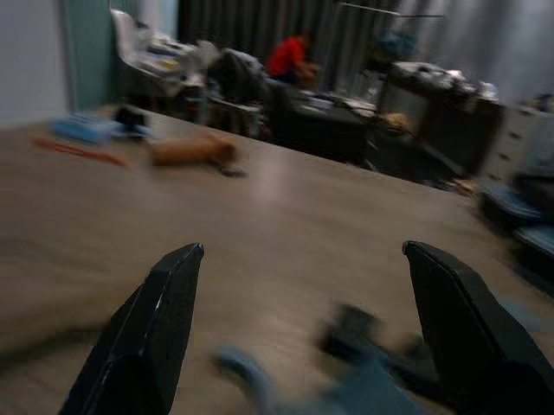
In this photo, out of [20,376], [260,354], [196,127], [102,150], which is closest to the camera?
[20,376]

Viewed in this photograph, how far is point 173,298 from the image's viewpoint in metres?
0.085

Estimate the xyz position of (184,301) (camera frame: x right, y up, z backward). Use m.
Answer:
(-0.024, -0.026, -0.094)

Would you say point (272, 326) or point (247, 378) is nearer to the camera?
point (247, 378)

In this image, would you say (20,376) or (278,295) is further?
(278,295)

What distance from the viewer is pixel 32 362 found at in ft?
0.691

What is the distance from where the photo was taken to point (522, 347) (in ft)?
0.217

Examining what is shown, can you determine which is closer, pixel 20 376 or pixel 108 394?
pixel 108 394

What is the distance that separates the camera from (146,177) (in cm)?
46.8

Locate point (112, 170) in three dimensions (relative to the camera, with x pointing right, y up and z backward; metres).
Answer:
(-0.216, 0.043, -0.466)

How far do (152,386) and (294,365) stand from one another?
193 millimetres

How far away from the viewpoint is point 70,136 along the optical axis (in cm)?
54.1

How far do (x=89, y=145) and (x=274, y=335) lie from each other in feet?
1.381

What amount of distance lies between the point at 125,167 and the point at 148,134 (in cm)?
12.4

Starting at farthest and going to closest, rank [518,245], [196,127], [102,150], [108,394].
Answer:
[196,127] > [102,150] > [518,245] > [108,394]

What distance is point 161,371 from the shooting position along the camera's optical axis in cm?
7.3

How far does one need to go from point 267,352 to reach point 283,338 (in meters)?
0.019

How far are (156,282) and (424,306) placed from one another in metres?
0.070

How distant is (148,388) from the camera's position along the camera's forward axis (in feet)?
0.228

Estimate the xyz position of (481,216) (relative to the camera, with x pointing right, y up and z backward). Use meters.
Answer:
(0.319, -0.021, -0.557)

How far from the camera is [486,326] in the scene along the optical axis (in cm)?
7.1

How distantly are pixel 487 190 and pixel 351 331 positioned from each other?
40.9 centimetres

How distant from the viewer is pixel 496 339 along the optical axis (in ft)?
0.222
